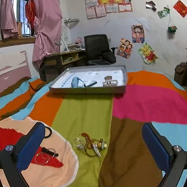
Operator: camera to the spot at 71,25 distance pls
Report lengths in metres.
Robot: ~2.16m
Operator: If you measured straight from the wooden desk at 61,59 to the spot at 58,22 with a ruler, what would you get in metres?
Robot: ~0.88m
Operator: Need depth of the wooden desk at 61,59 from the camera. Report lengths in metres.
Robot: ~1.33m
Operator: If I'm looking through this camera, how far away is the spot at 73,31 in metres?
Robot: ~2.20m
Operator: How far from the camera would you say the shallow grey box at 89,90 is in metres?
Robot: ~0.45m
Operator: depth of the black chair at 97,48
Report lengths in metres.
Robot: ~1.99m
